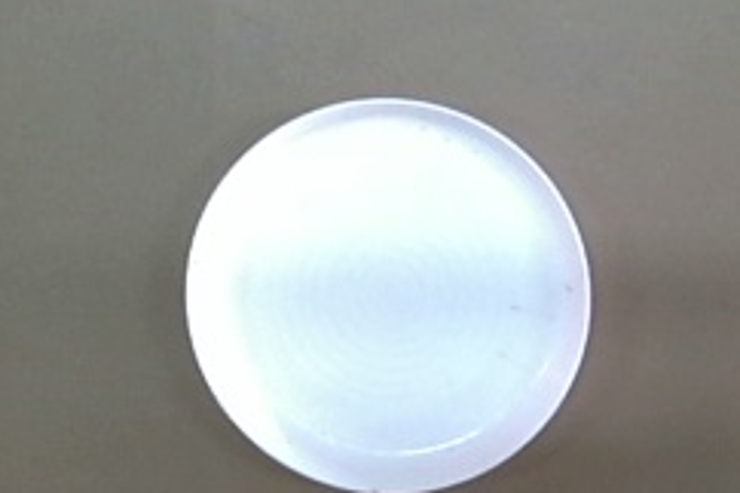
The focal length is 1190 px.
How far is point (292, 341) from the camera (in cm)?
56.1
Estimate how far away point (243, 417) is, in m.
0.558
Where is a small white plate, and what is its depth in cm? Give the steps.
Pixel: (383, 270)
Opposite edges: (185, 295), (588, 295)
Size in pixels = 588 - 185 = 403 px
True size ~ 18.6 cm
Depth = focal length * true size / size in pixels = 1190 * 18.6 / 403 = 54.9 cm
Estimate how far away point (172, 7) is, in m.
0.533
